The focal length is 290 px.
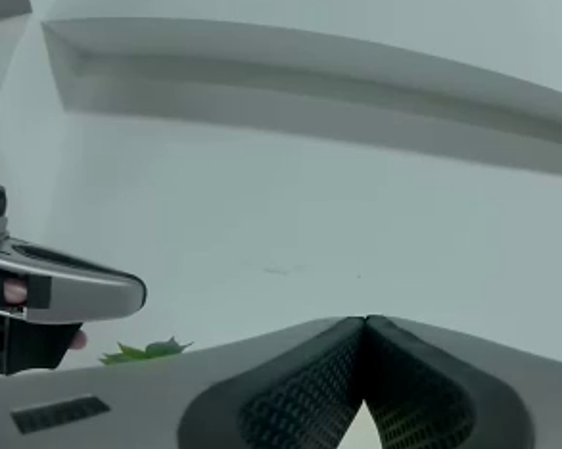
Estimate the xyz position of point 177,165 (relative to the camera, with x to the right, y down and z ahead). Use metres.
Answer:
(-0.228, -0.121, 0.636)

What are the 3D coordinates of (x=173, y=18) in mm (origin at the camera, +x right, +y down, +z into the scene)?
(-223, -371, 474)

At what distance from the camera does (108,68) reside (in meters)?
0.66

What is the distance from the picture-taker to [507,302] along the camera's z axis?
1.862 feet

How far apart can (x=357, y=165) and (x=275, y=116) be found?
0.21 m

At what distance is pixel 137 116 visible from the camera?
0.65 m

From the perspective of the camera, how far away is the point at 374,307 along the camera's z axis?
0.60 metres

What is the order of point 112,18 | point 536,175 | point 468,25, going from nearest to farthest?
1. point 468,25
2. point 112,18
3. point 536,175

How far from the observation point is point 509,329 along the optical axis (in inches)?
22.36

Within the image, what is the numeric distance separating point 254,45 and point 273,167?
0.846 feet

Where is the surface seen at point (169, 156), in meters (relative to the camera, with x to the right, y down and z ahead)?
(-0.248, -0.142, 0.638)

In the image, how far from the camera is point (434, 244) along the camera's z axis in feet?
1.92

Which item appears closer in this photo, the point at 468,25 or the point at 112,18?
the point at 468,25

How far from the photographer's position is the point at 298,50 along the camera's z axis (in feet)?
1.73

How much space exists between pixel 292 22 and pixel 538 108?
62.6 centimetres

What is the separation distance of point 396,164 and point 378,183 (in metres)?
0.06

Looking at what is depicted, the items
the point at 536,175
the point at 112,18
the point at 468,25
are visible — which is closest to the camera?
the point at 468,25

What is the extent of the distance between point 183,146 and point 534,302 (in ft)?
3.06

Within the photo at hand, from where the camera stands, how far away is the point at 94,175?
657 mm

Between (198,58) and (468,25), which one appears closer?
(468,25)

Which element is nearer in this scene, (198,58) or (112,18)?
(112,18)

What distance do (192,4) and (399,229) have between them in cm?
61.7

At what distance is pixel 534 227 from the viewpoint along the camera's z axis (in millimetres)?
556
